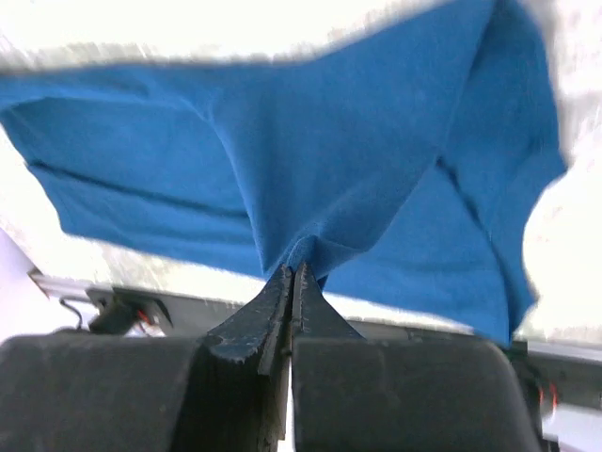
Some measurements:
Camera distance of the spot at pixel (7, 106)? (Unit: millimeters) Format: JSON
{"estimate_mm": 449}
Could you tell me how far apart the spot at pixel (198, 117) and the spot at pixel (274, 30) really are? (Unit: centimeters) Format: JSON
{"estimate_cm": 10.9}
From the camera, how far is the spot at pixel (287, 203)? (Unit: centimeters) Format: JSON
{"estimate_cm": 30.8}
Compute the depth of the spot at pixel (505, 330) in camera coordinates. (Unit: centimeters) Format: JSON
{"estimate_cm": 33.3}
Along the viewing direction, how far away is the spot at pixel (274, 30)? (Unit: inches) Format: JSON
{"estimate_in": 10.8}
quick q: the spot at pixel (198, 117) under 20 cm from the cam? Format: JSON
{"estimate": false}
